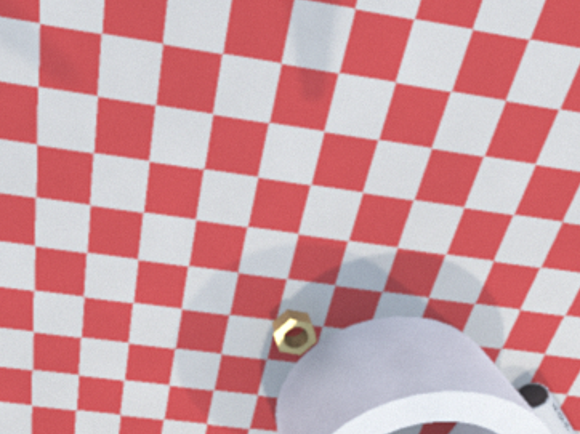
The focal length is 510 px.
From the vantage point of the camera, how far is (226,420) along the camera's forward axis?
0.24 m

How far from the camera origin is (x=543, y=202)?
0.724 ft

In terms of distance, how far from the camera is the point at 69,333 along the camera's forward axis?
0.680ft

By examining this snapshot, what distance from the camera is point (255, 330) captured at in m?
0.22

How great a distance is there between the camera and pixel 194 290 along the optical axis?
0.688 feet

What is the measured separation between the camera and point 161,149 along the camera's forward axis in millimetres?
186

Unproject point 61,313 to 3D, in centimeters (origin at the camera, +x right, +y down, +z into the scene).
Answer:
(-9.6, 4.1, 20.3)

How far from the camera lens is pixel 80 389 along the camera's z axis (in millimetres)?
219

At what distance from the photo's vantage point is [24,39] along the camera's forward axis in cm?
16.4

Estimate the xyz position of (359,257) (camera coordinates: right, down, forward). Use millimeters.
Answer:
(27, 17, 216)

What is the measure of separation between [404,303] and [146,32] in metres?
0.15

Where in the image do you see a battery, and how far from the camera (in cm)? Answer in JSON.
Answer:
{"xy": [556, 425], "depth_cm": 24.8}

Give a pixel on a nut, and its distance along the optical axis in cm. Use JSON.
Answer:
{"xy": [297, 340], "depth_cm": 22.3}
